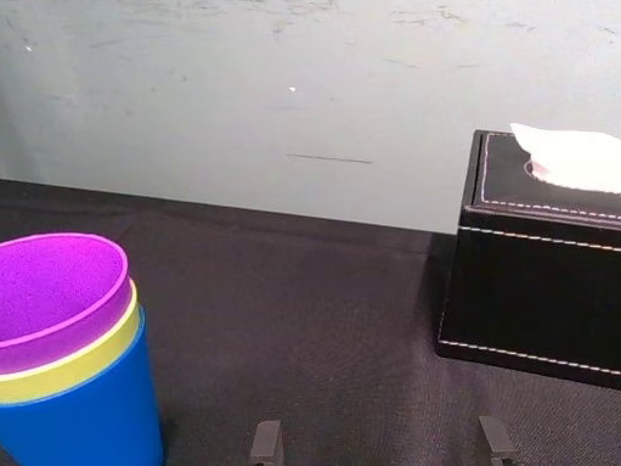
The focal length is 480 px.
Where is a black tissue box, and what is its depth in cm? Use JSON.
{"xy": [602, 288], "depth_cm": 22.9}
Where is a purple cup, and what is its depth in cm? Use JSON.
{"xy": [37, 297], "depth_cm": 18.3}
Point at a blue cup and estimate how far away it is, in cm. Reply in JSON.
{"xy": [89, 443], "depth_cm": 16.3}
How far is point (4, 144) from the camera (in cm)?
79.3
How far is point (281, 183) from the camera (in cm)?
70.4
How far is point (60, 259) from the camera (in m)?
0.180
